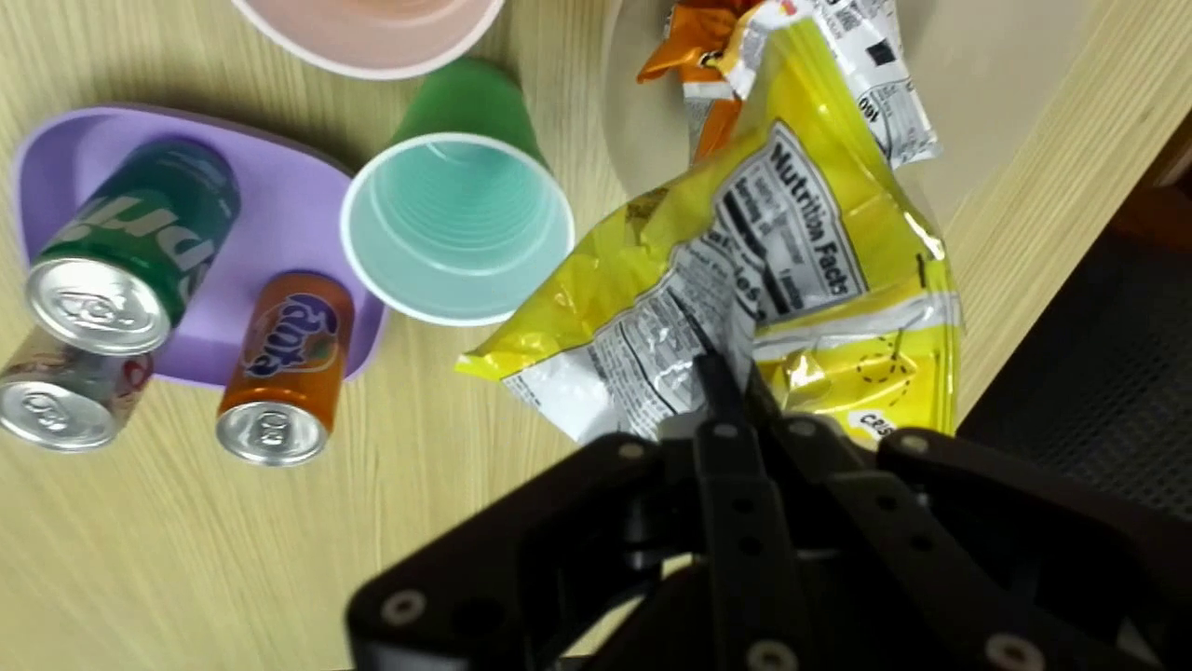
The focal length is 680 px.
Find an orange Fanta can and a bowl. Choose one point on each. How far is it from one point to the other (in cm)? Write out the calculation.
Orange Fanta can: pixel (294, 344), depth ≈ 37.3 cm
Bowl: pixel (1006, 121), depth ≈ 33.3 cm
Difference across the image ≈ 38.1 cm
Depth difference = 37.3 - 33.3 = 4.0 cm
Total distance = sqrt(difference across the image^2 + depth difference^2) = sqrt(38.1^2 + 4.0^2) = 38.3 cm
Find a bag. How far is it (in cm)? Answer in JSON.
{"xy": [809, 224], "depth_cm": 14.9}
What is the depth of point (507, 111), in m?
0.299
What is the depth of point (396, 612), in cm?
8.6
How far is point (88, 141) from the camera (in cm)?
35.8
